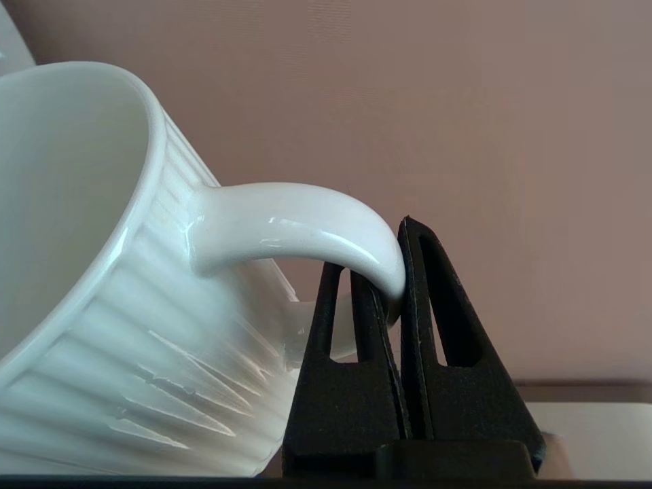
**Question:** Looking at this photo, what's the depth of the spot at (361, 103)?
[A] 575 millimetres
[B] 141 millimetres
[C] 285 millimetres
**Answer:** C

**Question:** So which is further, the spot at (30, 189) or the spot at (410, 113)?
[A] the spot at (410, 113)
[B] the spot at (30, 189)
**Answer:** A

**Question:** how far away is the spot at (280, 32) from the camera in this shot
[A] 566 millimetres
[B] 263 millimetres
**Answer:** B

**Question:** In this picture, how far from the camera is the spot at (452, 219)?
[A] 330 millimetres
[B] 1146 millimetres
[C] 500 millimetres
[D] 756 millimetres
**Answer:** A

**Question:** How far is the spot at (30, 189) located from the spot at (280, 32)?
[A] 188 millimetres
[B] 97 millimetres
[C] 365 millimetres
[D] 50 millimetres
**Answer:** A

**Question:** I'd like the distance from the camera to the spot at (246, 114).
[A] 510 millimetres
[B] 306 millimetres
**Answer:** B

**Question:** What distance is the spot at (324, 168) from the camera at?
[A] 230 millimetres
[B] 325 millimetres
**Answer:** B

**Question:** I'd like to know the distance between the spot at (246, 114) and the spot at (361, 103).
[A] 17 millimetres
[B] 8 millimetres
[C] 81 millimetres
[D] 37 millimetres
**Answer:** C

